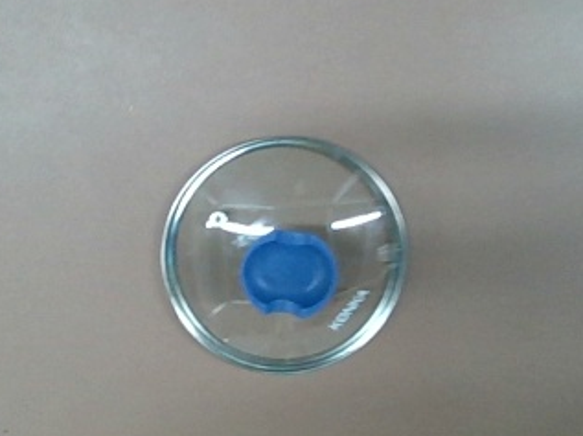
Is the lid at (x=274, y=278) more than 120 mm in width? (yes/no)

yes

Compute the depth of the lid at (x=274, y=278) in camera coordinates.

46.1 cm

